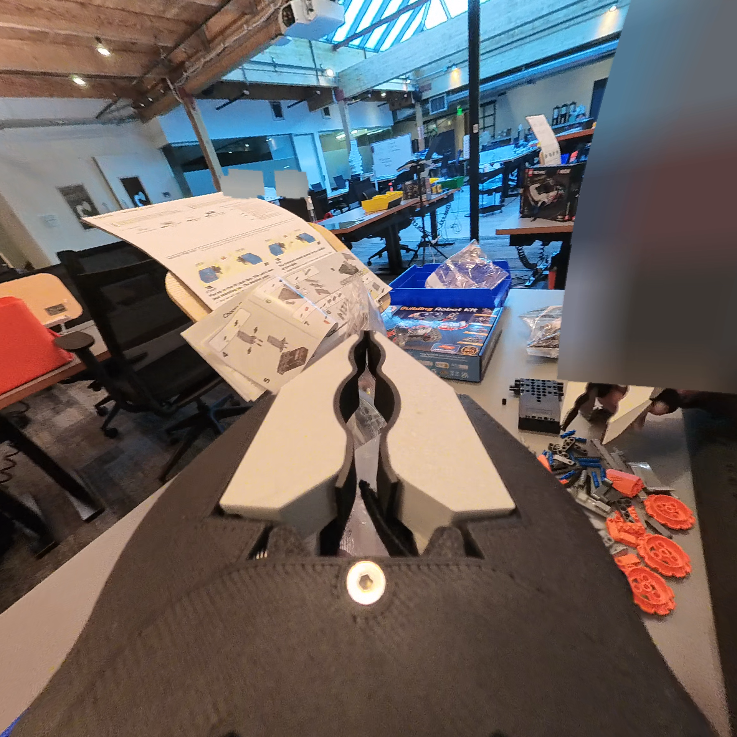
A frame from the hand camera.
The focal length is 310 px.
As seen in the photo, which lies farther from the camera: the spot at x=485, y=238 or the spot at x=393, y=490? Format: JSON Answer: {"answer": "spot at x=485, y=238"}
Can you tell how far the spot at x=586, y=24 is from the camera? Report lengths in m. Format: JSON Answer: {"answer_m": 4.77}
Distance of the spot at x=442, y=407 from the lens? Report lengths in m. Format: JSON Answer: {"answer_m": 0.09}
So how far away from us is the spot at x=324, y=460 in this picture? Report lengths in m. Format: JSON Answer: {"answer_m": 0.07}
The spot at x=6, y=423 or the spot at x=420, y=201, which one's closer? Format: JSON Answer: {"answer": "spot at x=6, y=423"}
